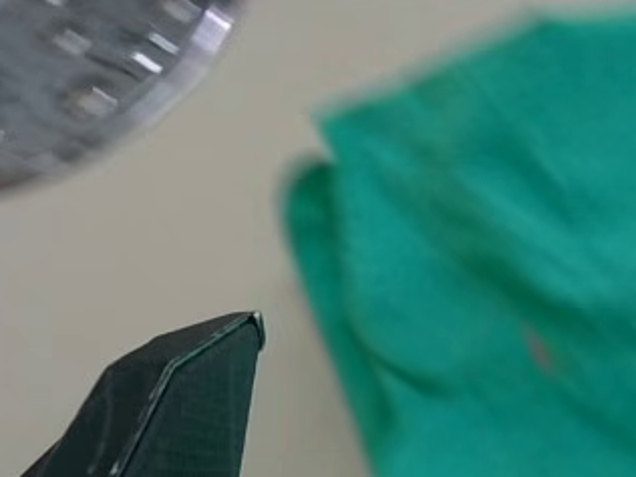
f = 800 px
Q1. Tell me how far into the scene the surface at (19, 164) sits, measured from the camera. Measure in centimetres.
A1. 40.8

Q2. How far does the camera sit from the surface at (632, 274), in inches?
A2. 7.4

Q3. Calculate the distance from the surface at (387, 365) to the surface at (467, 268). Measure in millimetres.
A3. 33

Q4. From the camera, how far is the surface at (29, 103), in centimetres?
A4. 43.7

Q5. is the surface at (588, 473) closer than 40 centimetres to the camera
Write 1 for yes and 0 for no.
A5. 1

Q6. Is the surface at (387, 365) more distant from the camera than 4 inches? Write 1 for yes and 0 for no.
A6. 1

